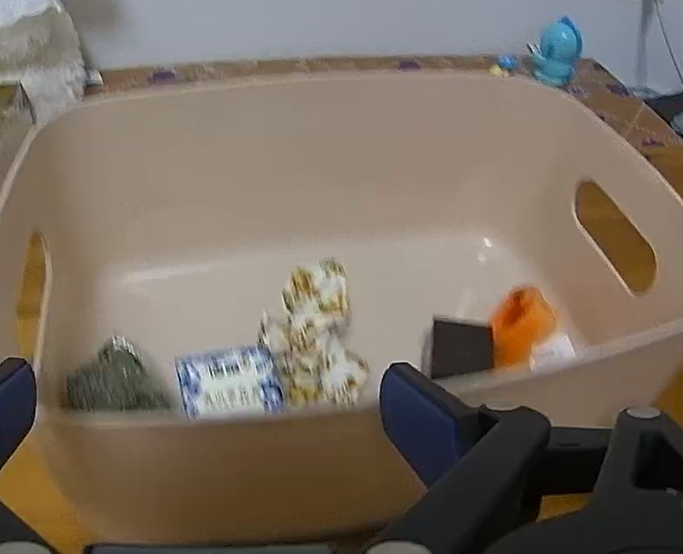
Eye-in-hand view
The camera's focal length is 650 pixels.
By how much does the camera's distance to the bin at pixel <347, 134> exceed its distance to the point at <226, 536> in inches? 4.7 in
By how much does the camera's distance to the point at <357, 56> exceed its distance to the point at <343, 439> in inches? 17.9 in
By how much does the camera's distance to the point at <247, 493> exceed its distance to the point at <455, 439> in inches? 3.9 in
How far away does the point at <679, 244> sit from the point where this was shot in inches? 10.8 in
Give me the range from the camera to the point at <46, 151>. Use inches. 11.1 in
